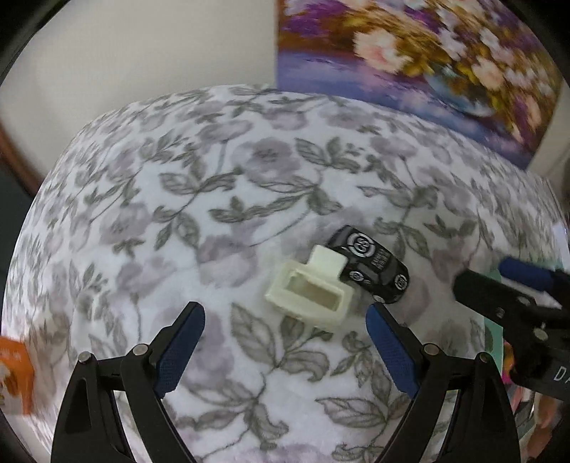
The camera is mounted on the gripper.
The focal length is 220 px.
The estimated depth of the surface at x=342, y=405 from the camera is 12.5 centimetres.
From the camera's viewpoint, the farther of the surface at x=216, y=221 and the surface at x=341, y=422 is the surface at x=216, y=221.
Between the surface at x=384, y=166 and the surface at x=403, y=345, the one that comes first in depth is the surface at x=403, y=345.
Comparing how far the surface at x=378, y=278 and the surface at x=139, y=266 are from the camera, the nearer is the surface at x=378, y=278.
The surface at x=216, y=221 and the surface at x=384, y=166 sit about 18.5 centimetres from each other.
